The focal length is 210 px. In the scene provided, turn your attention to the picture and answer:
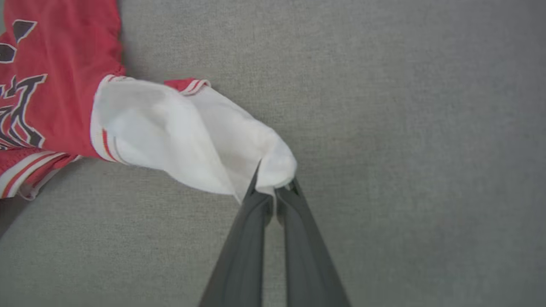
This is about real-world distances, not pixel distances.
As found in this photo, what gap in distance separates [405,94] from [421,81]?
0.017 meters

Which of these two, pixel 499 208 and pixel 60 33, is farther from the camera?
pixel 60 33

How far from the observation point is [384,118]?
15.5cm

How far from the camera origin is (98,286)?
0.571 feet

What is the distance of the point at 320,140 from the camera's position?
0.159 meters

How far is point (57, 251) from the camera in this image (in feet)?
0.603

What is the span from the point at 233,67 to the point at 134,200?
5.55 inches

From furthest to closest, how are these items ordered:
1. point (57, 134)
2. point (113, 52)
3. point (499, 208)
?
1. point (113, 52)
2. point (57, 134)
3. point (499, 208)

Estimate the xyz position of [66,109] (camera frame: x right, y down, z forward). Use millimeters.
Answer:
(-159, -32, 156)

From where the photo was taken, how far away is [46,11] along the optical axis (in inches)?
7.23

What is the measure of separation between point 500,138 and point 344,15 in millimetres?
153

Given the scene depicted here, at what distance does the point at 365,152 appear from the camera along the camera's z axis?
0.505ft

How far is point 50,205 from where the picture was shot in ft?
0.617

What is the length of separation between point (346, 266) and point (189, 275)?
121 millimetres

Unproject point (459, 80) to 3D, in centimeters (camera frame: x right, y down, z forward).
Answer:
(14.4, -5.4, 15.3)

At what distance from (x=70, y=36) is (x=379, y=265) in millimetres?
319

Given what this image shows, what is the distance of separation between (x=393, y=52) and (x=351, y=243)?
0.151 meters

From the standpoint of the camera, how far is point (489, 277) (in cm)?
13.5

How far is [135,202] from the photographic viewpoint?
0.569 feet

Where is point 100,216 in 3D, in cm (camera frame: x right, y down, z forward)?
(-15.0, 5.8, 17.8)

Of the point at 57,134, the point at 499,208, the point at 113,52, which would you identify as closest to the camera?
the point at 499,208

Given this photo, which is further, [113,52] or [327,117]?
[113,52]

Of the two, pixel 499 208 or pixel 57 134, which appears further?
pixel 57 134
